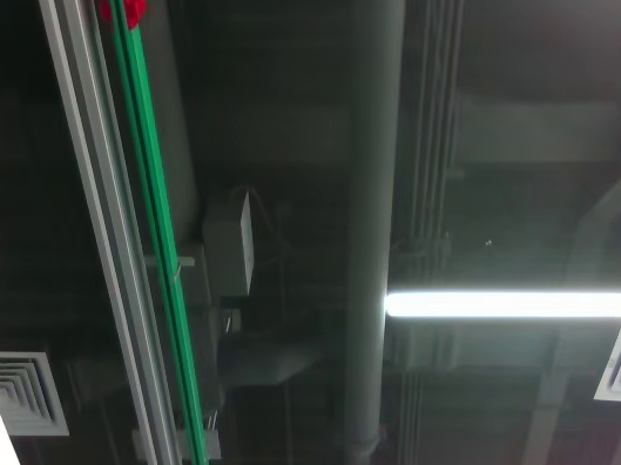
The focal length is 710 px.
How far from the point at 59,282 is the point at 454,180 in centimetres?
151.0

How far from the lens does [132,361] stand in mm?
2455

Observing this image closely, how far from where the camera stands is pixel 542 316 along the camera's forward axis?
9.860 ft

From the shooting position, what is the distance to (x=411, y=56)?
2.312m

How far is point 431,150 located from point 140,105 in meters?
1.022

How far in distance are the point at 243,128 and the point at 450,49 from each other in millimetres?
727

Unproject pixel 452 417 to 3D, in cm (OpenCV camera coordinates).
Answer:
(67.7, 88.4, 343.0)

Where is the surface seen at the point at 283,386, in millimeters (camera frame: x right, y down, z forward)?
(-120, 689, 3187)

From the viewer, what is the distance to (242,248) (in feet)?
8.382

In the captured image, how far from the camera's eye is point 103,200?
217.3 centimetres

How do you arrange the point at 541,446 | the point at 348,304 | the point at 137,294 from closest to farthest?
the point at 137,294
the point at 348,304
the point at 541,446

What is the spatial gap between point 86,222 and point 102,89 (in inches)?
26.43

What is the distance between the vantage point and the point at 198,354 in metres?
2.778

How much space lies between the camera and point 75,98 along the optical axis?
2012 mm

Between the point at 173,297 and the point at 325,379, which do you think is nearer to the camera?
the point at 173,297

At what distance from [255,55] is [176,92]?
282 millimetres

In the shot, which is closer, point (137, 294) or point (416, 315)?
point (137, 294)

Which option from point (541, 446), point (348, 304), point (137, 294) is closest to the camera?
point (137, 294)

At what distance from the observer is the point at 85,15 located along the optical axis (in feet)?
6.241

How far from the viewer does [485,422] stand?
3446mm

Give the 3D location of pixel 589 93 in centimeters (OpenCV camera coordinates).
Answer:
(91.9, -45.9, 238.0)

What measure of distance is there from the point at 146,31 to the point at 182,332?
1.041 m
